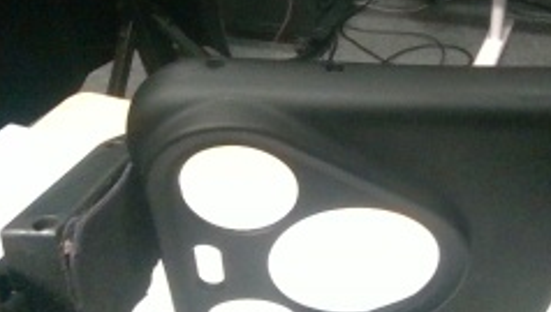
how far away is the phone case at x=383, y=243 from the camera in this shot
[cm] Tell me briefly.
Measured from the camera, the phone case at x=383, y=243 is 8.1 cm away.
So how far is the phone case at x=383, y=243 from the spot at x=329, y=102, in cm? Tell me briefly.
The distance of the phone case at x=383, y=243 from the spot at x=329, y=102 is about 2.6 cm.
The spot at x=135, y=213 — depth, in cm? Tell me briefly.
The camera sees the spot at x=135, y=213 at a depth of 8.6 cm.
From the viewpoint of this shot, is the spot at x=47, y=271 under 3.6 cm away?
no
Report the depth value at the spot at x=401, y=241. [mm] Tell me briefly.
From the lens, the spot at x=401, y=241 is about 81 mm away.
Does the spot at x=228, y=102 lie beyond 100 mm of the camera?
no
